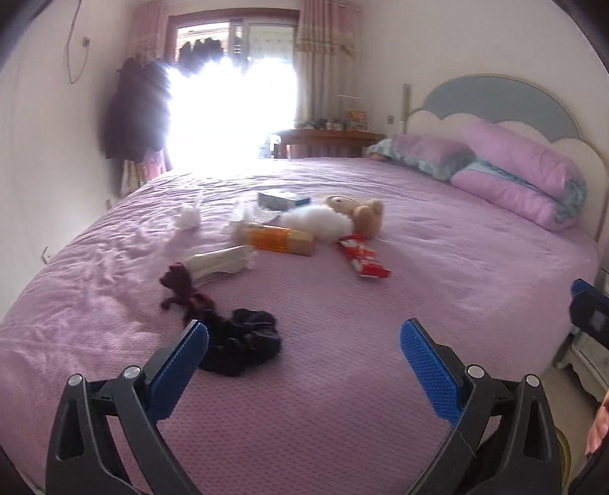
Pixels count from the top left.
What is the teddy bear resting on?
The teddy bear is on the bed, next to a fluffy white item.

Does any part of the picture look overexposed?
Yes, the bright window area

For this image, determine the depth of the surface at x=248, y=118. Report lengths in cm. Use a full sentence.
The depth of the surface at x=248, y=118 is 235.7 cm.

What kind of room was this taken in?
A bedroom

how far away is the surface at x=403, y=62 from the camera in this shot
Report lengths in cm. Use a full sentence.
The scene depth at the surface at x=403, y=62 is 155.6 cm.

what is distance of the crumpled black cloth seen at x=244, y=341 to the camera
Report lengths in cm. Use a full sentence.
As far as I can tell, the crumpled black cloth seen at x=244, y=341 is 18.2 cm from the camera.

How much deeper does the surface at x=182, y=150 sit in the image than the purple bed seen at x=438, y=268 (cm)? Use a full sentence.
The difference in camera distance, the surface at x=182, y=150 minus the purple bed seen at x=438, y=268, is 201.6 cm.

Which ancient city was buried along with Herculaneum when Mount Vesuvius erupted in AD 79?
Pompeii

